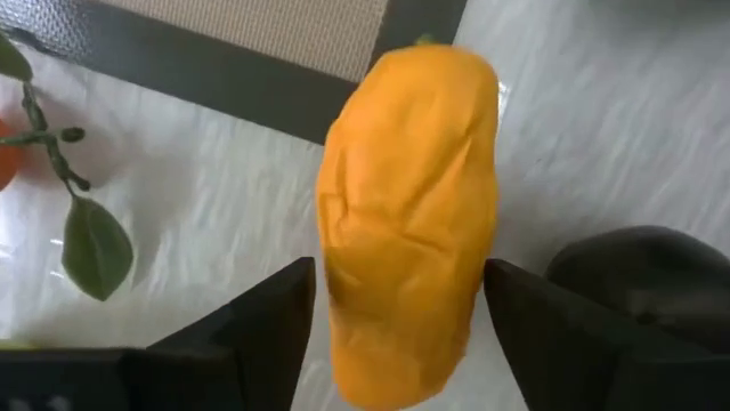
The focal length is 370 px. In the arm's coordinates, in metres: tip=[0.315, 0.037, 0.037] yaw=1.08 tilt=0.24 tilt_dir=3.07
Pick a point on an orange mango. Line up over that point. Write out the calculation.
Orange mango: at (412, 217)
Spot straight below the gripper: (402, 273)
Gap right in the image ≈ 0.002 m
Gap up in the image ≈ 0.019 m
Image right, in the arm's axes = (cos(yaw), sin(yaw)) = (cos(1.08), sin(1.08)) = (0.471, 0.882)
Image up, in the arm's axes = (-sin(yaw), cos(yaw)) = (-0.882, 0.471)
Move = gap right * image right + gap up * image up = 0.002 * (0.471, 0.882) + 0.019 * (-0.882, 0.471) = (-0.016, 0.011) m
Target = tip + move = (0.315, 0.037) + (-0.016, 0.011) = (0.299, 0.048) m
Distance to move = sqrt((-0.016)^2 + 0.011^2) = 0.019 m
Already lined up (within 0.02 m)? 0.019 < 0.02, so yes
